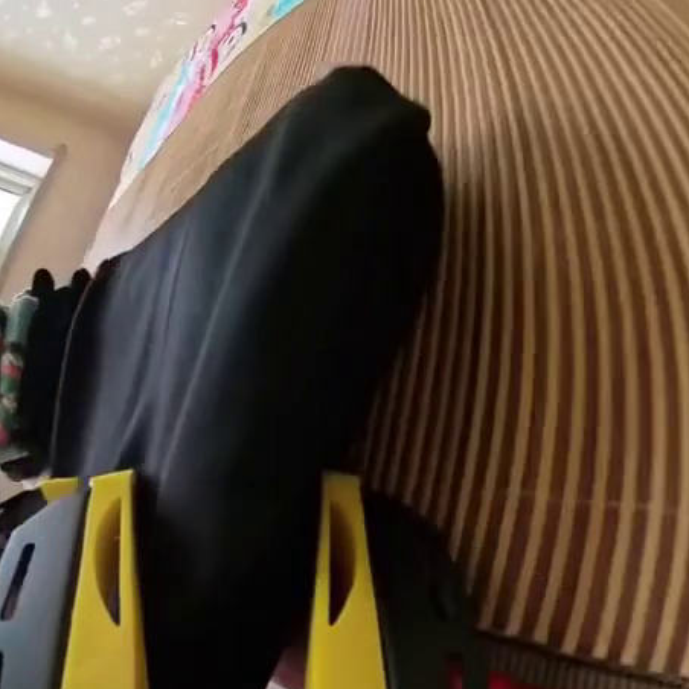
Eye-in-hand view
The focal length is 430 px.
Can you tell how far the point at <60, 523> is from the camera? Give it in centimetres.

7.6

Distance of the point at <29, 334> from the lens? Give it in centimetres.

65.5

What's the depth of the point at <499, 503> in this frame? Give it in centimetres.

13.7

How much farther from the viewer is the point at <124, 148> than the point at <450, 407>? Give it in centimetres.

182.9

Compute the norm of the vector from the point at <124, 148> to the point at <499, 503>. Give it in centimetres.

243.5

If I'm looking through this camera, how far away is the point at <561, 387>? Give it in centimetres.

14.4

Give me the range from the camera to the point at <78, 624>. Give it in centimetres.

5.3

How far is the point at <29, 334> located from the point at <561, 387>? Give it in centimetres.

81.7

